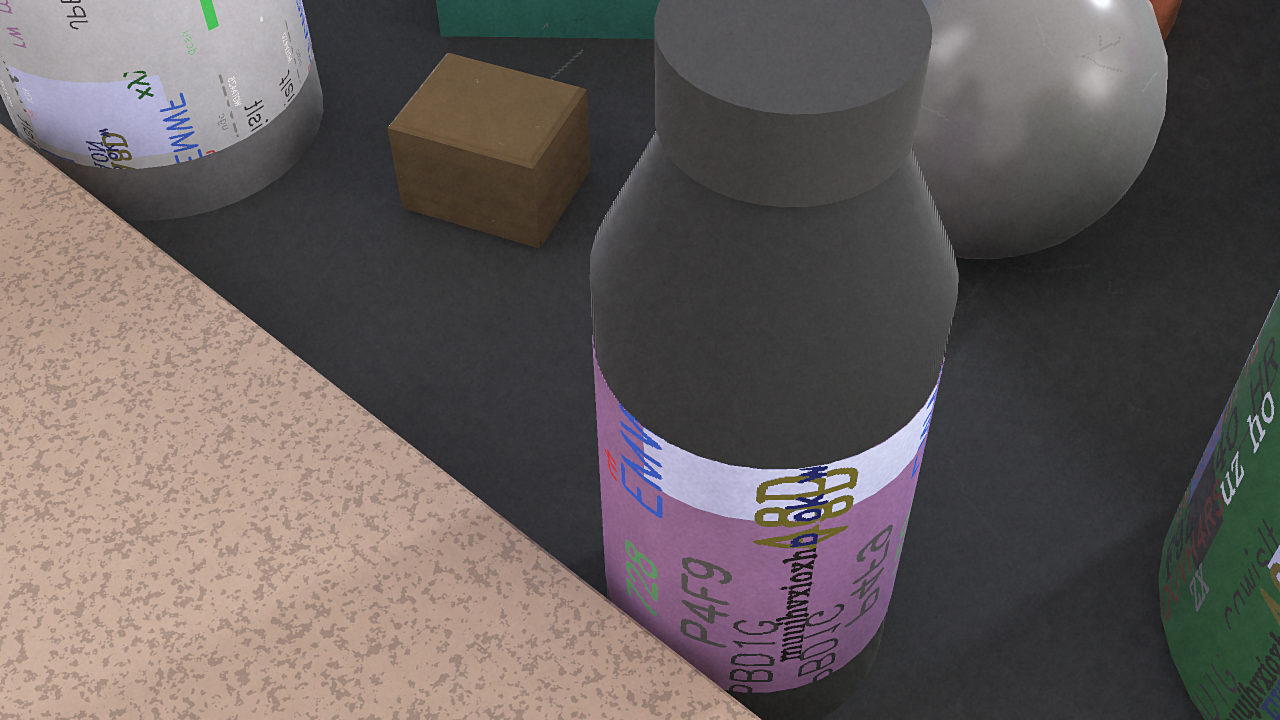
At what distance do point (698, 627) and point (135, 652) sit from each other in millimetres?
83

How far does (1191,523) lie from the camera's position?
0.23m

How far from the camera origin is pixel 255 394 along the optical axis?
24.9cm

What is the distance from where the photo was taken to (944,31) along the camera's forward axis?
0.26m

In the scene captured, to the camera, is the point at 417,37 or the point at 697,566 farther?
the point at 417,37

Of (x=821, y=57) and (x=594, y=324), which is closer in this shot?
(x=821, y=57)

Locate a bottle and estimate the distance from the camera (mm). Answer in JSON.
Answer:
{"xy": [771, 342], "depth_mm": 169}

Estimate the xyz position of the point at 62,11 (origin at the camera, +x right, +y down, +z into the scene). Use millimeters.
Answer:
(-108, -65, 275)

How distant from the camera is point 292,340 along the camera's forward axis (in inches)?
11.56

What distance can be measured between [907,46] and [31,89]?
20.4 centimetres

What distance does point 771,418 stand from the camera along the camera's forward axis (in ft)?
0.57

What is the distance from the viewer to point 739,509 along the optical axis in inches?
7.44

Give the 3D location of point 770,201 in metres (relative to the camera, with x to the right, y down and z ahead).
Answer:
(0.014, -0.017, 0.159)

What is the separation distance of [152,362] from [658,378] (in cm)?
11.6

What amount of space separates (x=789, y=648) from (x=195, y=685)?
87mm

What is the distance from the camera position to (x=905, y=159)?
0.554 ft

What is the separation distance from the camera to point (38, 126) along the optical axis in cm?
30.2

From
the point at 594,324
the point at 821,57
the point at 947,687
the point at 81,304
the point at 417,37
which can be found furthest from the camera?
the point at 417,37
